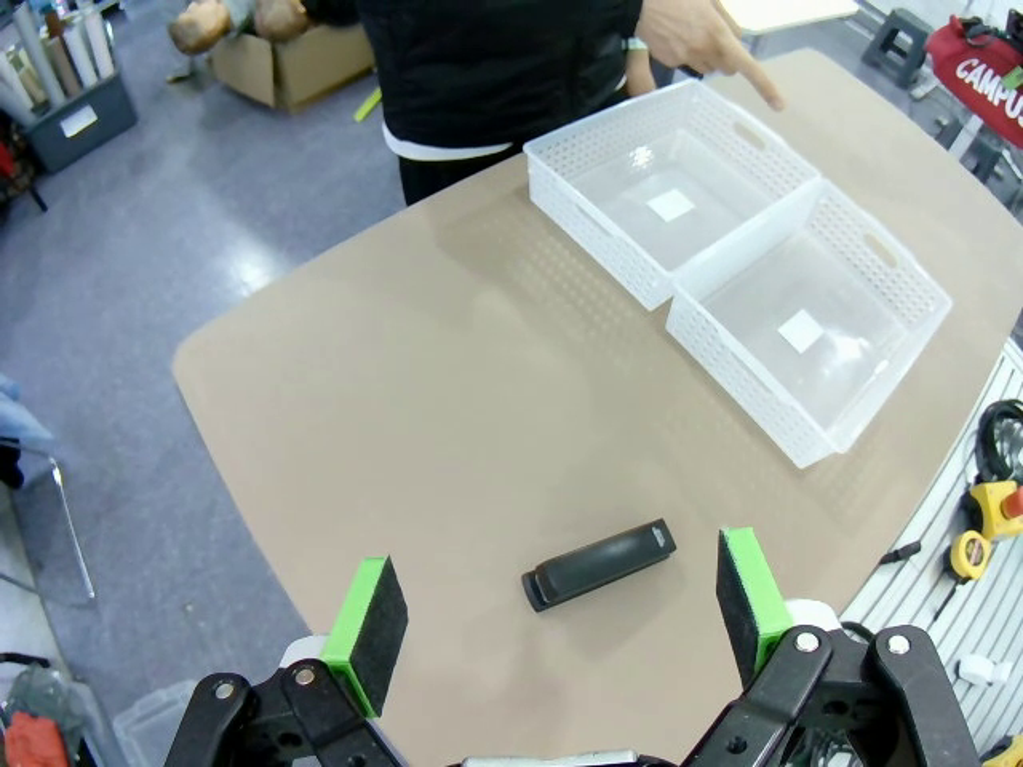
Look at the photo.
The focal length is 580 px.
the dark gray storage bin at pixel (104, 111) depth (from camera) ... 1916mm
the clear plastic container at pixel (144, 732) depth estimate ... 1059mm
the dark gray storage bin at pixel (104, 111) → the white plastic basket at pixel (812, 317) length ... 2809mm
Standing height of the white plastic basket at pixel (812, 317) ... 73mm
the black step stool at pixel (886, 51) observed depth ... 2434mm
